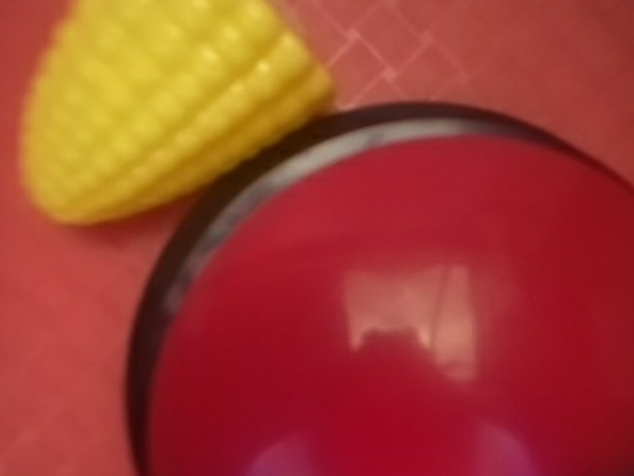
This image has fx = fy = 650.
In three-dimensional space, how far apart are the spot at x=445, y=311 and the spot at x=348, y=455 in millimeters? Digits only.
18
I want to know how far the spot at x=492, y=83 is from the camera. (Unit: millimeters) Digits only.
103
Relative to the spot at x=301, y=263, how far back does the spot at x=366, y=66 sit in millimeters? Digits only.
34
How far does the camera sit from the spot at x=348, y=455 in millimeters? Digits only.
67
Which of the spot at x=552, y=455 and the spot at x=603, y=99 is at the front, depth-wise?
spot at x=552, y=455
